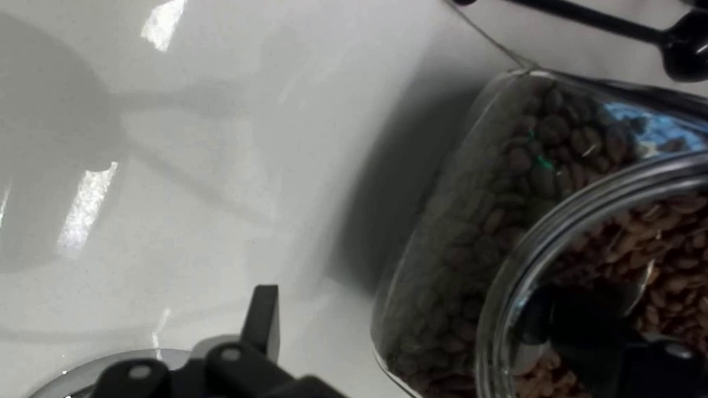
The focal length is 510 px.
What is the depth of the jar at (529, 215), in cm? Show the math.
True size ≈ 13.5 cm
Endpoints: (385, 371), (649, 87)
Size in the image = √((649 − 385)² + (371 − 87)²) = 388 px
Distance = focal length × true size / size in the image = 510 × 13.5 / 388 = 17.7 cm
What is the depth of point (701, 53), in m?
0.286
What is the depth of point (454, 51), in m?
0.236
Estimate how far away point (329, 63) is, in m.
0.214
